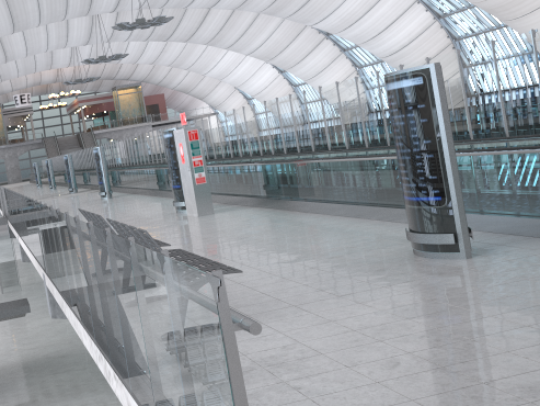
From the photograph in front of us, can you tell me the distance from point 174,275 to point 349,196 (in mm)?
11130

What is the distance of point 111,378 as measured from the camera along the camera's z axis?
746 cm

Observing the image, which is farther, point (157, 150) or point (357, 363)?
point (157, 150)

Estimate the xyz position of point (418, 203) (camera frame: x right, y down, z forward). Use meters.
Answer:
(1.47, 0.00, 9.77)

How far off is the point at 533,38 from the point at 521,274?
500 centimetres

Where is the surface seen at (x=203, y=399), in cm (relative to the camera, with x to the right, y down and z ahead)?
(-27, 78, 391)

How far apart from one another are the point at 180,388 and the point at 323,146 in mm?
15926

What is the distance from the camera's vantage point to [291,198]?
58.4ft

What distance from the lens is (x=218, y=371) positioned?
3530 millimetres

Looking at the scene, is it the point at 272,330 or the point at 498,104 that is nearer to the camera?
the point at 272,330

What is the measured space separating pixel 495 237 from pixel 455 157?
1525 mm

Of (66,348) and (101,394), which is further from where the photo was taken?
(66,348)

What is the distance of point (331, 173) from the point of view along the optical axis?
1563cm

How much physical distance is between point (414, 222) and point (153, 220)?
11.5 metres

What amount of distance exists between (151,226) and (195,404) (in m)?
15.2

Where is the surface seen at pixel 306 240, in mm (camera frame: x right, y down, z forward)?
(465, 489, 12826)

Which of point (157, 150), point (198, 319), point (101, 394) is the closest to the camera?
point (198, 319)

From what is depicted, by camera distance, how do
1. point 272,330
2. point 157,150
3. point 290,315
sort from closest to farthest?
point 272,330
point 290,315
point 157,150

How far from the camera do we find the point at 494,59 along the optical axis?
13205 mm

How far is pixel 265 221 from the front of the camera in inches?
648

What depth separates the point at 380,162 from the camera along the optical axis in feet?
44.9

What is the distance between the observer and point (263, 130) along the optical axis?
943 inches

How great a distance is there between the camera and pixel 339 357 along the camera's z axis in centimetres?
638
